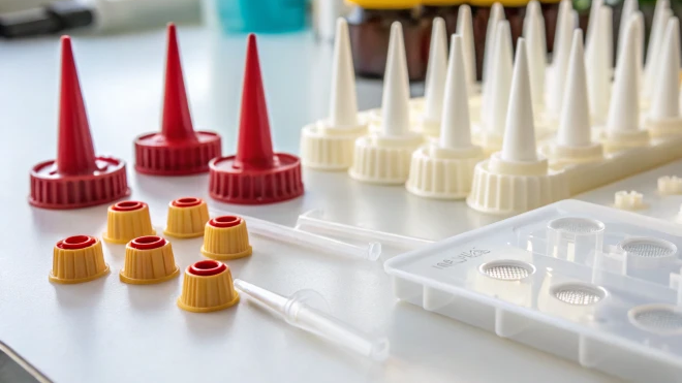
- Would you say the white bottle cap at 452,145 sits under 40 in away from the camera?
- yes
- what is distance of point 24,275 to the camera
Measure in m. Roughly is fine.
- Somewhere near 0.49 m.
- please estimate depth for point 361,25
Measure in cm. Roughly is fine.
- 79 cm.
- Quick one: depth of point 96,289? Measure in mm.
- The camera is 476 mm from point 96,289.
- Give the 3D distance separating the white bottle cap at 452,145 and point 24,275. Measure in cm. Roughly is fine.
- That's roughly 19 cm.
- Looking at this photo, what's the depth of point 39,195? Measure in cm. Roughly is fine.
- I'd say 55 cm.
